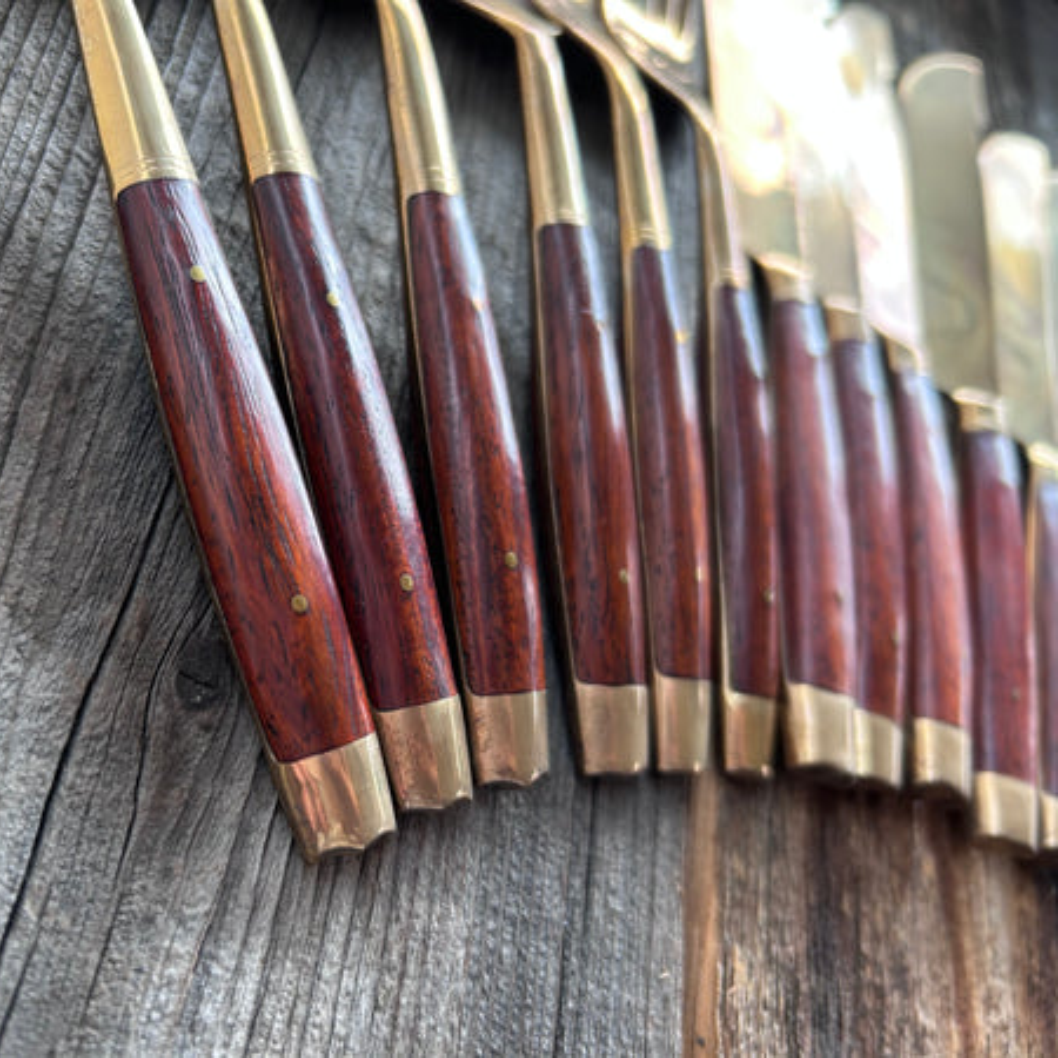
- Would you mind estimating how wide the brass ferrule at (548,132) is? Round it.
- 1 centimeter
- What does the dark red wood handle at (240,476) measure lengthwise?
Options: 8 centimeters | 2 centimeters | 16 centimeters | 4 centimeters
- 8 centimeters
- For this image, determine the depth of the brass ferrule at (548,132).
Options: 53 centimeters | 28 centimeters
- 28 centimeters
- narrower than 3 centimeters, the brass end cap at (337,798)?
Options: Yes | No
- Yes
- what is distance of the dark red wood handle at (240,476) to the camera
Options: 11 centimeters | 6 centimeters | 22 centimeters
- 22 centimeters
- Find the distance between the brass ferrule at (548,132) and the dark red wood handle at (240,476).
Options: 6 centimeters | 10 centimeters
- 10 centimeters
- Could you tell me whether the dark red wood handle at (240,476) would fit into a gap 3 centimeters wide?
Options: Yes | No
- Yes
